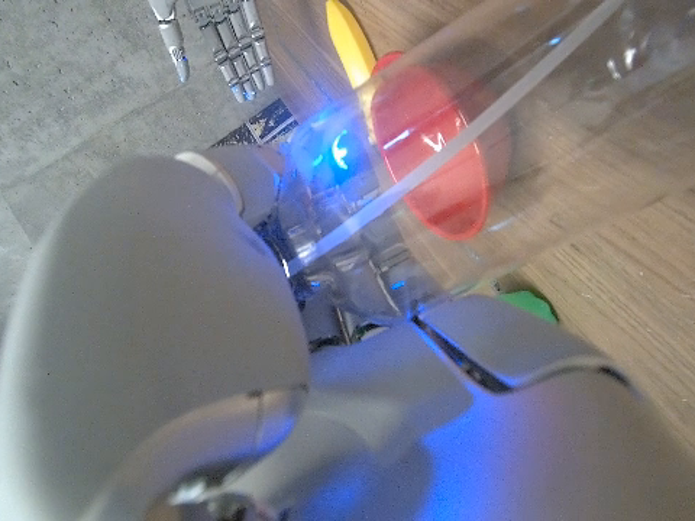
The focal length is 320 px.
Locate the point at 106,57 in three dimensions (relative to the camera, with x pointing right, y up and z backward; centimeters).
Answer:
(-57.8, 44.7, -72.6)

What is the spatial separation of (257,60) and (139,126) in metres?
0.64

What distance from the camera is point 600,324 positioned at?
284 mm

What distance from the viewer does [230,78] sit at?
43.3cm

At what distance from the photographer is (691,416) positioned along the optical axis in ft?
0.83

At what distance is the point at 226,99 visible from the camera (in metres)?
0.95

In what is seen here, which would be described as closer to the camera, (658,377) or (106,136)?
(658,377)

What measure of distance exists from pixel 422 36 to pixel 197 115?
0.84 m

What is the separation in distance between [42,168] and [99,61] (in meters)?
0.32

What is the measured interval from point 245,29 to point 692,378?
1.723 feet

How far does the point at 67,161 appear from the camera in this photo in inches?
32.33

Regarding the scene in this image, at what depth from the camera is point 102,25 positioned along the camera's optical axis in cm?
68.6

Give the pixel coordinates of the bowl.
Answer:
(437, 145)

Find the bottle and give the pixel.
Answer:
(568,87)

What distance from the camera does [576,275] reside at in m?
0.28

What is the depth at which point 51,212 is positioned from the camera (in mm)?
885

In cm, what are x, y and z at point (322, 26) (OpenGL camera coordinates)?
(-4.0, 31.6, -48.4)
